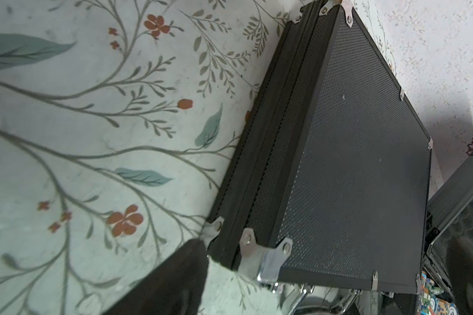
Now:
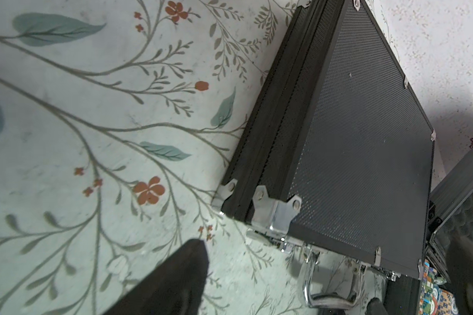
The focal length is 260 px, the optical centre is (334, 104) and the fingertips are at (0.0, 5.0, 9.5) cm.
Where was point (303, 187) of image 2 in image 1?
[293, 226]
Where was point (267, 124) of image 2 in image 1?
[256, 151]
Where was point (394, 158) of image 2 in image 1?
[391, 171]
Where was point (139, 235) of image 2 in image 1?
[113, 270]
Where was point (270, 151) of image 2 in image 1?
[258, 187]
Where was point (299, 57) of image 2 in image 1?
[289, 80]
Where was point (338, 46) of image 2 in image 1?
[330, 68]
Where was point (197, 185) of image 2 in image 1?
[179, 210]
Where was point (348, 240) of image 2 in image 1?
[343, 271]
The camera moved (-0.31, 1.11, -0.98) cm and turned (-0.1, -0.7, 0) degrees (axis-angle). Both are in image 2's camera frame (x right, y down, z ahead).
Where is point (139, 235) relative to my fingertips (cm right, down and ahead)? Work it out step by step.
Same point in image 1: (113, 270)
Lens distortion: small
With the camera's turn undone = (113, 270) rotated by (0.1, 0.7, 0) degrees = (119, 268)
Parallax in y = 268 − 235 = 33 px
Pixels from centre = 268 − 104 = 164 px
Depth = (focal length × move down − pixels from centre × move ahead) / parallax = (260 × 1.11 − 164 × (-0.98)) / 33 = (288.6 − (-160.72)) / 33 = 449.32 / 33 = 13.6 cm
Right of the camera ≈ -10.2 cm
Down from the camera ≈ 6.4 cm
From the fingertips = (right, down, depth) − fingertips = (-10.2, 6.4, 13.6) − (0.0, 5.0, 9.5) = (-10.2, 1.4, 4.1) cm
Would closing now pinch that exact spot? no
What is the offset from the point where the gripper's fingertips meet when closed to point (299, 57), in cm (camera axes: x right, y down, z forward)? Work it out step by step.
Same point in image 1: (289, 80)
Lens distortion: small, but non-square pixels can throw off triangulation
Depth ≈ 20.7 cm
Right of the camera ≈ -2.8 cm
Down from the camera ≈ -3.5 cm
From the fingertips = (right, down, depth) − fingertips = (-2.8, -3.5, 20.7) − (0.0, 5.0, 9.5) = (-2.8, -8.5, 11.2) cm
Would closing now pinch that exact spot? no
